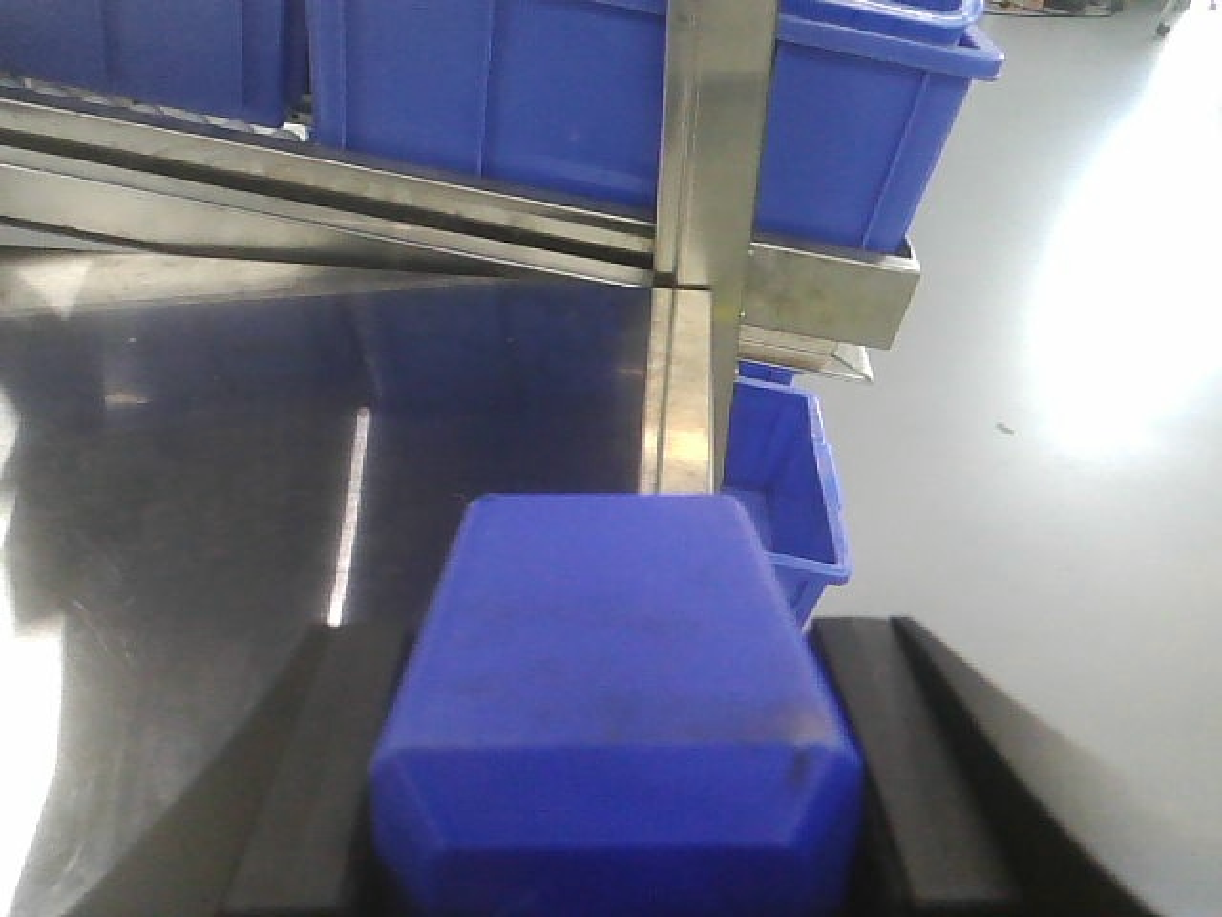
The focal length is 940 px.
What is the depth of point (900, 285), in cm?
70.3
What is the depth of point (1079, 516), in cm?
158.9
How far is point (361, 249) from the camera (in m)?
0.68
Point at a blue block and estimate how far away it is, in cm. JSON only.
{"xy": [617, 740], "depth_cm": 7.5}
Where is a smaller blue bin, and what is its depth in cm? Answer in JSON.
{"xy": [778, 453], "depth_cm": 120.2}
